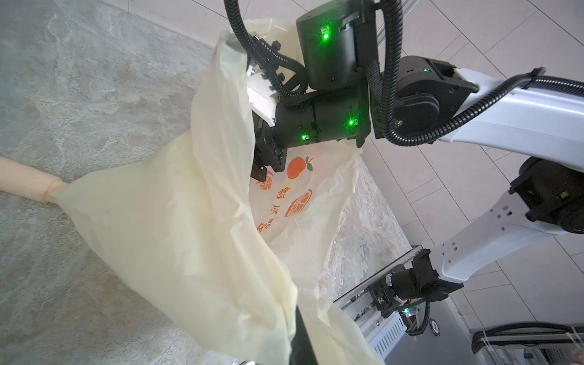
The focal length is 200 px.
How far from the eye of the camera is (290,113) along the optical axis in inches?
9.54

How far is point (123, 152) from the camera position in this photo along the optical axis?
310 millimetres

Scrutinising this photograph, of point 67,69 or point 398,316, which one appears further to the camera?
point 398,316

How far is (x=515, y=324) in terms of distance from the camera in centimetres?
60.0

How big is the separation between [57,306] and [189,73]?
0.442 meters

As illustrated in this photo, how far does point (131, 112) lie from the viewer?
345mm

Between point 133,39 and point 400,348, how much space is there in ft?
2.773

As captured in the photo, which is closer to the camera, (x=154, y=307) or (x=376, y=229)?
(x=154, y=307)

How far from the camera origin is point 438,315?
61.6 cm

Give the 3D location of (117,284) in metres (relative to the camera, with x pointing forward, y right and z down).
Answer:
(0.243, -0.200, 0.106)

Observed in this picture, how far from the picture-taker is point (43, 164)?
253mm

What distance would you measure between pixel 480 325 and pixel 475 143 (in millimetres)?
758

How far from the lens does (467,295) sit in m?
0.679

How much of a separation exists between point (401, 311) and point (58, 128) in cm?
75.2

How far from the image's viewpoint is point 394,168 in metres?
0.801

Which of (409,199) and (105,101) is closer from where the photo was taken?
(105,101)

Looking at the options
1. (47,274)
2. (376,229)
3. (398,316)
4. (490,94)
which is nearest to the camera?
(490,94)

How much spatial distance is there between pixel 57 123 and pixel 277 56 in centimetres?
31.7

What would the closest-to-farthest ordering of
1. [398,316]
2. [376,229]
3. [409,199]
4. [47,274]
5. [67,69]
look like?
[47,274], [67,69], [398,316], [376,229], [409,199]

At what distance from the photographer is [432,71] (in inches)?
8.08

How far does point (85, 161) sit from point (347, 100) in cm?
34.8

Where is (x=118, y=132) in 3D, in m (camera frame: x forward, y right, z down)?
(0.318, -0.259, -0.085)

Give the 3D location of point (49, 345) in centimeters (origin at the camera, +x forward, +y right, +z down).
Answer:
(19.6, -22.9, 14.1)
